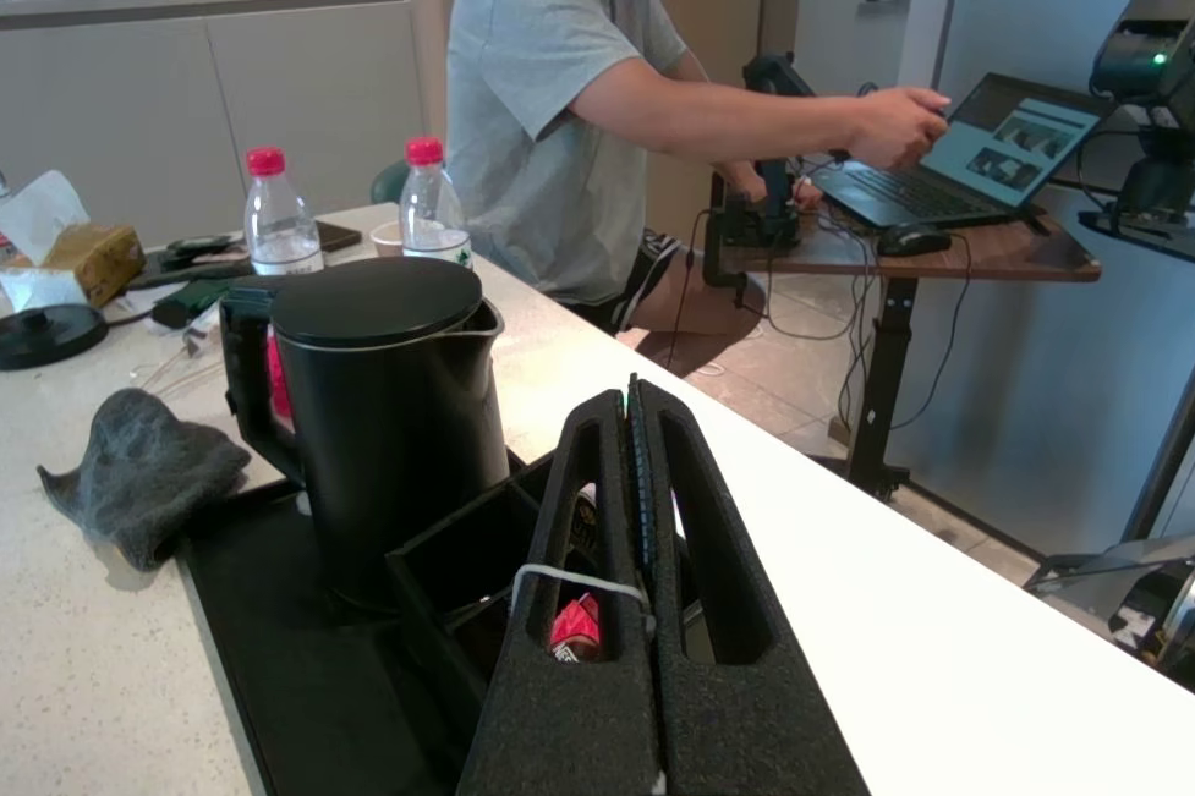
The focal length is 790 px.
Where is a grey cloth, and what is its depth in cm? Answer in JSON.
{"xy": [160, 466], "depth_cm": 59.8}
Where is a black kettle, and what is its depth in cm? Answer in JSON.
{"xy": [389, 325], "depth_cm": 40.9}
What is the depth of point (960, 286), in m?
1.613
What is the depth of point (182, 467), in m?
0.596
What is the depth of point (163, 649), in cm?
48.0
